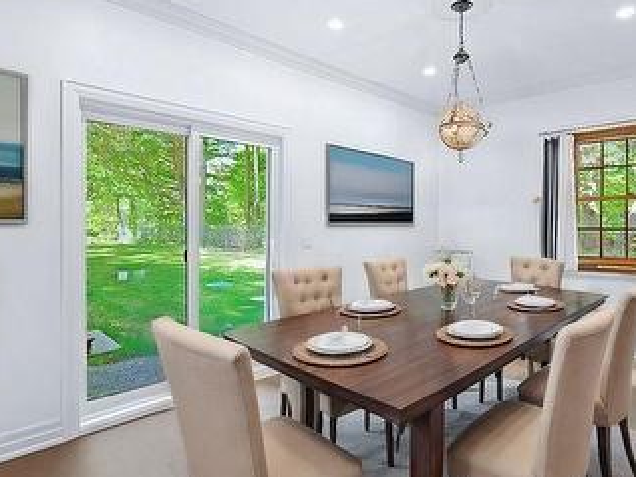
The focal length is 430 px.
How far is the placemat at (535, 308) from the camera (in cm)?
261.3
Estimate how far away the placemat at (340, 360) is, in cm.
170.8
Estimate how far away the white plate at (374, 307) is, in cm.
259.8
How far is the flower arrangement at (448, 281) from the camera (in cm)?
254.1
